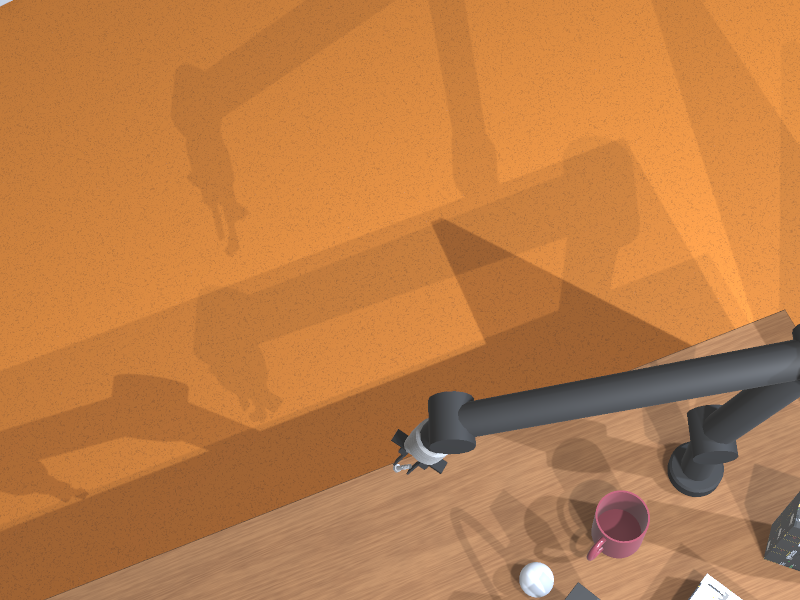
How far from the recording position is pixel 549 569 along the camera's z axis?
1.768 meters

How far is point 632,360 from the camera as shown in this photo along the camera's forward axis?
2.608m

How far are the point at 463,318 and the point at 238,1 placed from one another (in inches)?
49.82

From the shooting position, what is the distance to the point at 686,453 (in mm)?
1768

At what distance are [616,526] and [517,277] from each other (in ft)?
3.338

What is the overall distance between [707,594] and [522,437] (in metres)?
0.407

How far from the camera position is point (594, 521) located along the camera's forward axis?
175.6cm

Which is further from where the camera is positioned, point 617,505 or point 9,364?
point 9,364

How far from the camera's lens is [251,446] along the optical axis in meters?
2.607

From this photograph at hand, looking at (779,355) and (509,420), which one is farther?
(509,420)

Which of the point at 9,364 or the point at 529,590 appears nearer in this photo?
the point at 529,590

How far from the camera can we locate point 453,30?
3.109 m

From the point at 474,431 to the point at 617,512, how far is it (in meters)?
0.409

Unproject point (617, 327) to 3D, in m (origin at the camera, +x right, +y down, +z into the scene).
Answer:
(0.537, 0.068, 2.650)

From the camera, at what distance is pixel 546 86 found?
299.0 centimetres

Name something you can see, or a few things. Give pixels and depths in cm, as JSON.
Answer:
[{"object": "mug", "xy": [619, 524], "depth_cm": 182.5}]

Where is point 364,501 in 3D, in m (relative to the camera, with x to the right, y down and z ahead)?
(-0.062, 0.355, 1.890)

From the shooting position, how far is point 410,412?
260.5 centimetres
